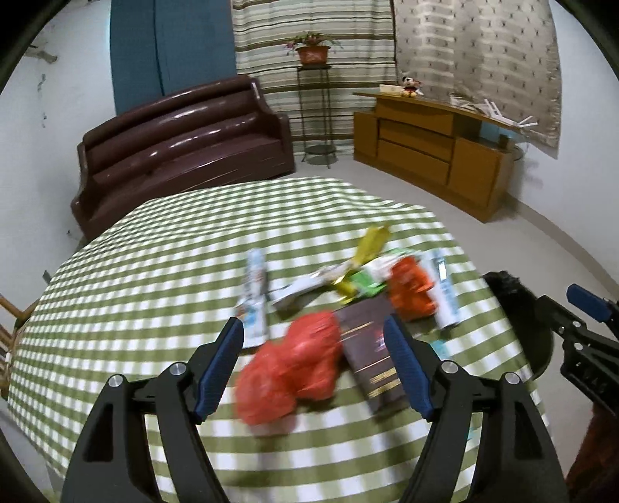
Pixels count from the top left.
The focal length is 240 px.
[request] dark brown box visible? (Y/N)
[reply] Y.
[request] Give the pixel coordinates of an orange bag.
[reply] (x=410, y=290)
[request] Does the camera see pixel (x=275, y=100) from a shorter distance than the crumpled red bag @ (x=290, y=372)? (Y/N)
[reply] N.
